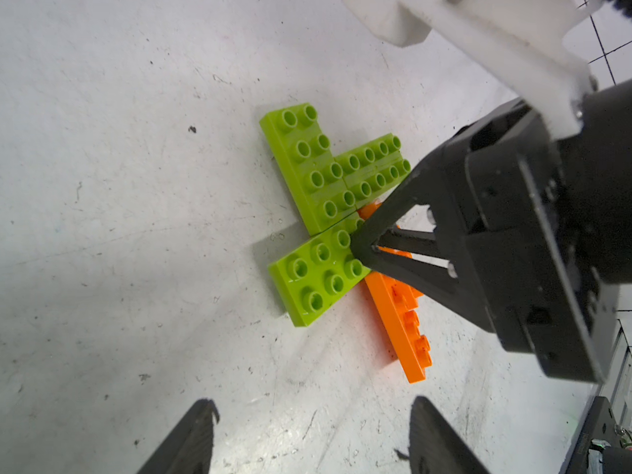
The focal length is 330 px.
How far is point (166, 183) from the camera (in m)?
0.145
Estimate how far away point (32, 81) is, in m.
0.123
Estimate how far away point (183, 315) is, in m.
0.138
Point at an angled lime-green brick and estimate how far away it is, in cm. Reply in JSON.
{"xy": [320, 271], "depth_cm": 16.3}
